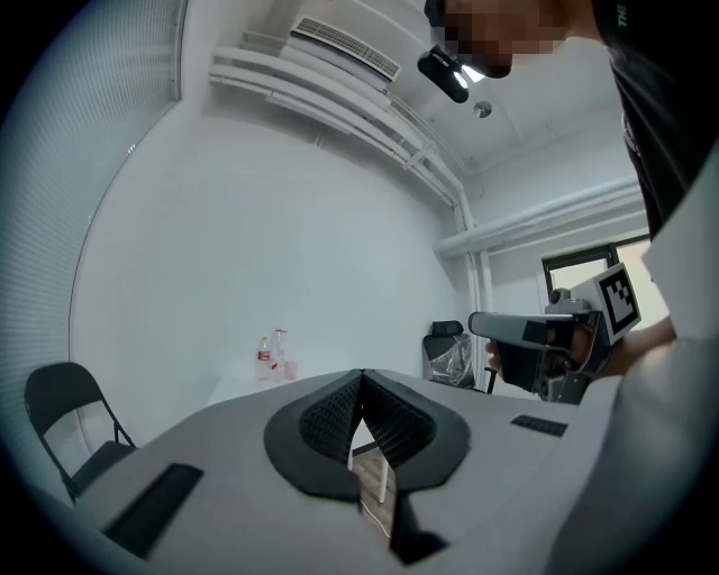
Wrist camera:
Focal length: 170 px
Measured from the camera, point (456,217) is 80.9 in away.
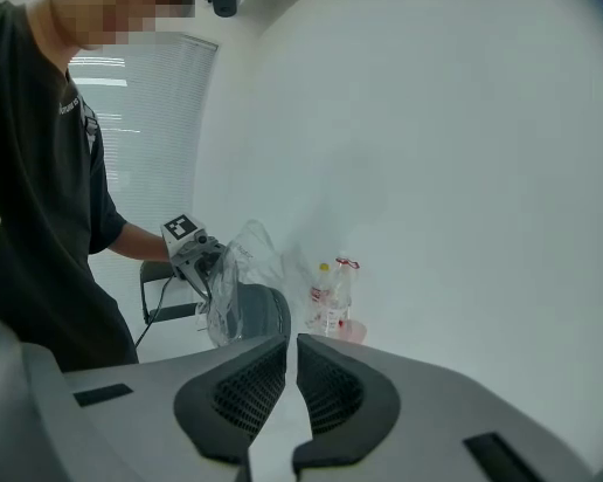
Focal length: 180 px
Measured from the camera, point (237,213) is 33.8 in away.
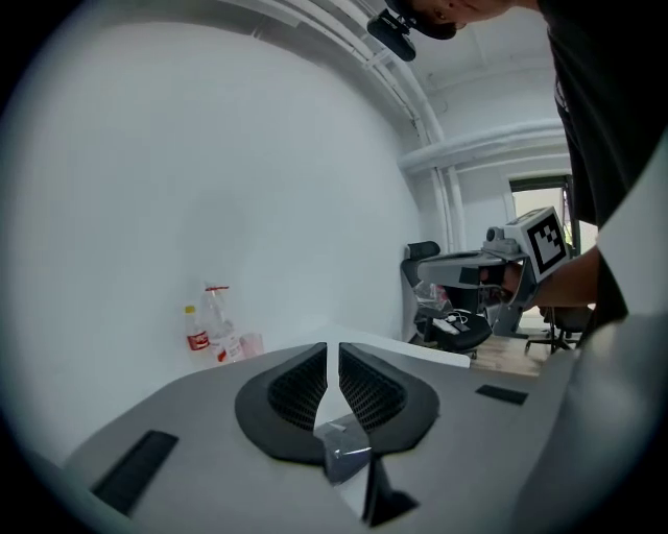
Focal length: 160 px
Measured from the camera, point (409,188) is 66.3 in away.
